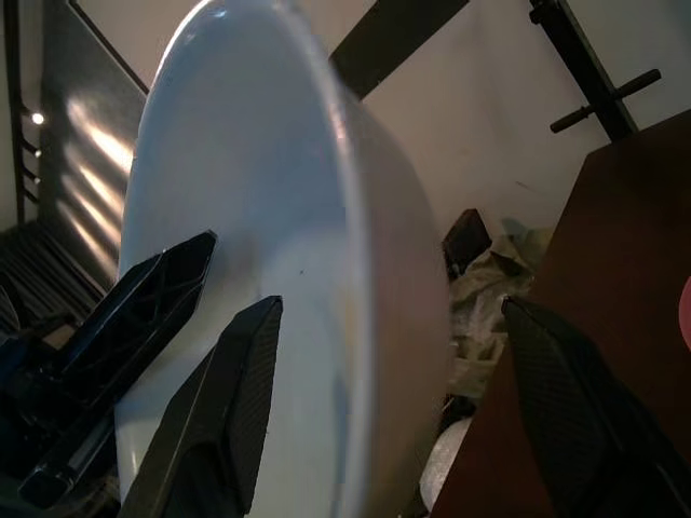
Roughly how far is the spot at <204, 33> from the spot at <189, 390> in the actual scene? Roughly 118 mm in a straight line.
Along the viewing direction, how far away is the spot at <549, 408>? Roughly 84 mm.
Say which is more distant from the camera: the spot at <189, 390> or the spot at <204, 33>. The spot at <204, 33> is the more distant one.
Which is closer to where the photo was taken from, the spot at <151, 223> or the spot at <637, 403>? The spot at <637, 403>, I think.
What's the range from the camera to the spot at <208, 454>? 67 mm or so.
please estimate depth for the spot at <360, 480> That's 80 mm.
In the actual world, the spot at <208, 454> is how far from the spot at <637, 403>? 71 mm or so.
